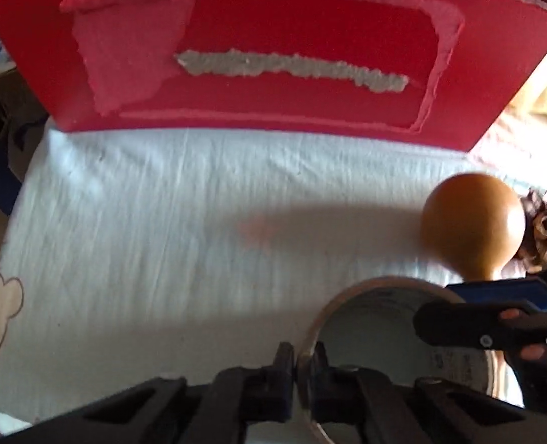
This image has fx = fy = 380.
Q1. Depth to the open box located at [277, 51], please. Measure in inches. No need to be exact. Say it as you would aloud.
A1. Seven inches

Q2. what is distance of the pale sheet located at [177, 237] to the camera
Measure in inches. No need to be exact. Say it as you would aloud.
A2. Eight inches

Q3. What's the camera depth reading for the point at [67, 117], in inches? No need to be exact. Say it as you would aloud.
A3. Nine inches

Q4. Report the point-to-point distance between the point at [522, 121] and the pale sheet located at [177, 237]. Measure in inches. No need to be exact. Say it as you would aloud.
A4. Eleven inches

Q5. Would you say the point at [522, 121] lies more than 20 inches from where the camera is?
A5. No

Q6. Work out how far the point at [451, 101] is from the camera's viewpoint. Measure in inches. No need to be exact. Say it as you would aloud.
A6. Seven inches

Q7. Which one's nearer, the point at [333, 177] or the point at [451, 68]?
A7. The point at [451, 68]

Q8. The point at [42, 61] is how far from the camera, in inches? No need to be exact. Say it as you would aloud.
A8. Seven inches

